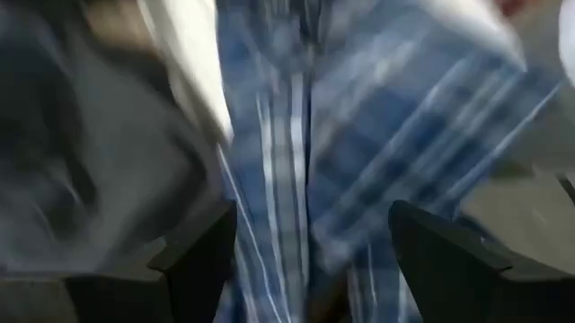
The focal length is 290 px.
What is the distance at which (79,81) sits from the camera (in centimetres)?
25.9

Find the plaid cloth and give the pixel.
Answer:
(305, 135)

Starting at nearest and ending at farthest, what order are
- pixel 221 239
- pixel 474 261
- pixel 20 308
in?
pixel 20 308, pixel 474 261, pixel 221 239

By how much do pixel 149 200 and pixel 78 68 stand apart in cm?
14.0

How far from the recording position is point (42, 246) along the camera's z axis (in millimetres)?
218

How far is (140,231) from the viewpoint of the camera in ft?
0.763

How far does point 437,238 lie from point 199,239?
2.40 inches

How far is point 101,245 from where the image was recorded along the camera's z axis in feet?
0.724

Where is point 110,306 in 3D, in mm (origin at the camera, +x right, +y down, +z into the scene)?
(-26, 21, 42)

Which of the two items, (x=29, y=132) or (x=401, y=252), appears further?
(x=29, y=132)

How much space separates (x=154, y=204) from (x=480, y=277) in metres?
0.231

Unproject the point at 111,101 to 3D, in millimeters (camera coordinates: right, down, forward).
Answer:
(-159, -56, 257)

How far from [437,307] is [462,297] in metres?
0.012

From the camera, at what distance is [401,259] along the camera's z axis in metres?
0.095

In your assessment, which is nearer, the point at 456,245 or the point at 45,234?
the point at 456,245

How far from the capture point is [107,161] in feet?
0.819

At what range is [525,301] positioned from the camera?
0.167ft

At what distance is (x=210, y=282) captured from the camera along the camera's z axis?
0.080 metres
